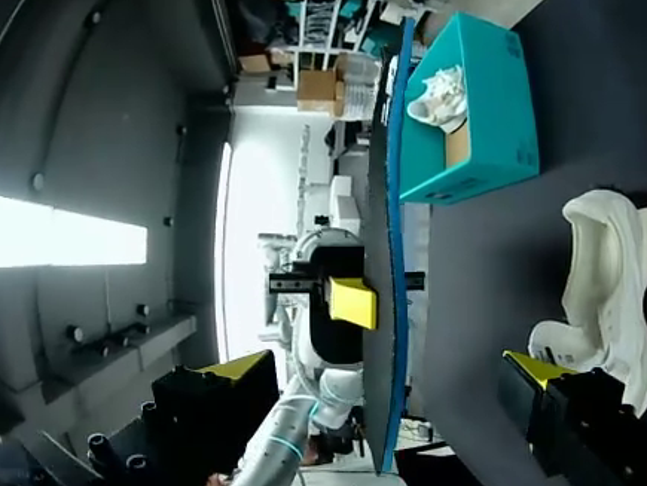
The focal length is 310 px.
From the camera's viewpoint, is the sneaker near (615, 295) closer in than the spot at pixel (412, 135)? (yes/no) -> Yes.
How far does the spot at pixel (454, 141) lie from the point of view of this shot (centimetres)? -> 70.7
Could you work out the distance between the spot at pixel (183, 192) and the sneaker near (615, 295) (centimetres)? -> 532.0
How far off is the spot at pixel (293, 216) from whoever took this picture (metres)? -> 4.801
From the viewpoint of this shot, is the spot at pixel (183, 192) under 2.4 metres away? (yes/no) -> No.
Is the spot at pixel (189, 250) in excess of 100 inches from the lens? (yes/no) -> Yes.
